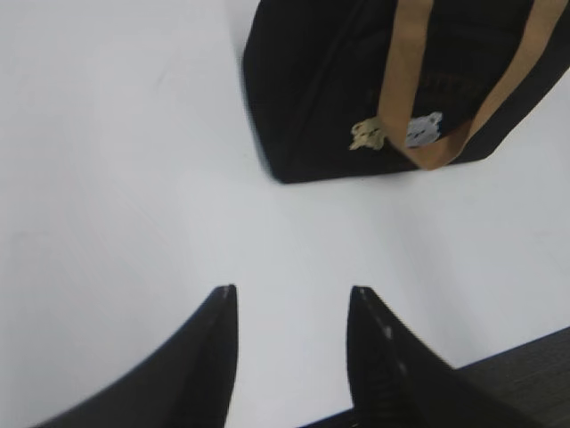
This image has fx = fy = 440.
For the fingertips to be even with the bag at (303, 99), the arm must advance 185 millimeters.
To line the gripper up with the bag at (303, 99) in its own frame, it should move 7 millimeters to the right and 36 millimeters up.
